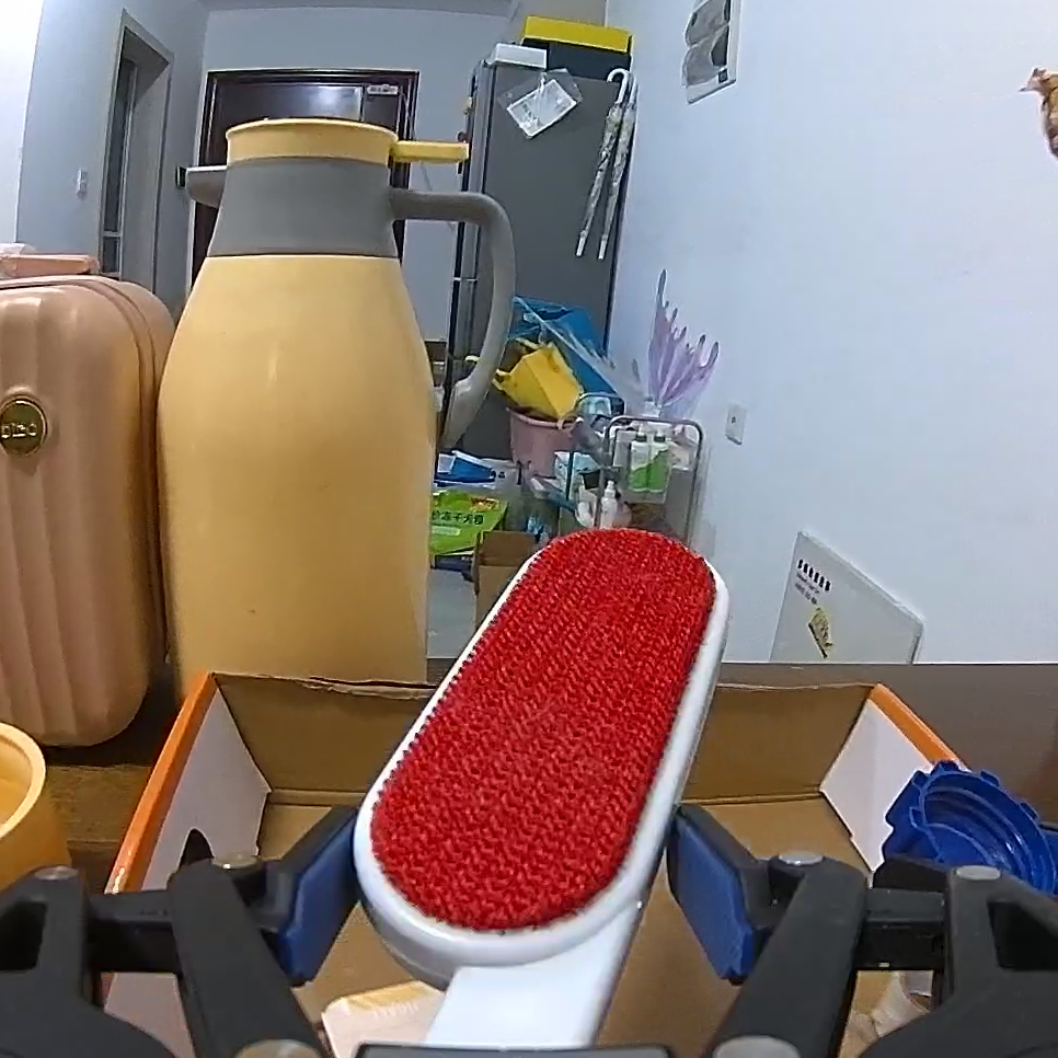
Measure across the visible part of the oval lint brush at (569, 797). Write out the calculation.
Real size ≈ 5.0 cm
Opposite edges: (404, 739), (663, 831)
Size in the image = √((663 − 404)² + (831 − 739)²) = 275 px
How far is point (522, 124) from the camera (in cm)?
248.0
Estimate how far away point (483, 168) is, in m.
2.545
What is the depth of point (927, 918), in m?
0.089
